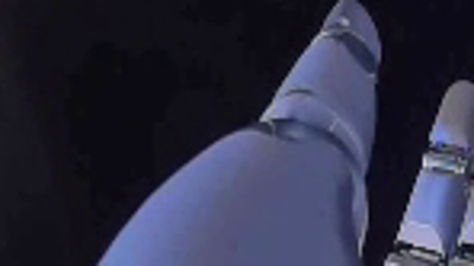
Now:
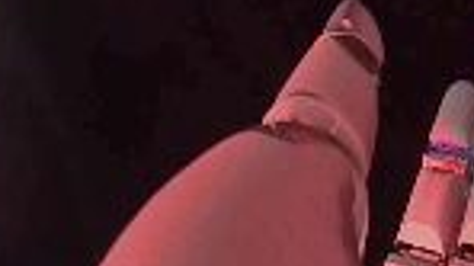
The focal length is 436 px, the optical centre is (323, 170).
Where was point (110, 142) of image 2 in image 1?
[94, 176]
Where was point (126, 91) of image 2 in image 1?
[112, 126]
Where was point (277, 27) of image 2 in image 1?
[264, 77]
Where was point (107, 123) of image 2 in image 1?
[91, 156]
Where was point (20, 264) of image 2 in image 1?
out of view
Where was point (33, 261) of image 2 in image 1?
out of view
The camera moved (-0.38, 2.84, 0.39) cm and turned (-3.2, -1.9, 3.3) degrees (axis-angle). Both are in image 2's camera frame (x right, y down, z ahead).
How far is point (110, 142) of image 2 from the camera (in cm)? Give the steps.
In image 1: (94, 176)
Lens distortion: too large to triangulate
Depth by eye ≈ 68.4 cm
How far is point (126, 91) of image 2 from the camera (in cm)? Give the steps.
In image 1: (112, 126)
Lens distortion: too large to triangulate
Depth by eye ≈ 69.0 cm
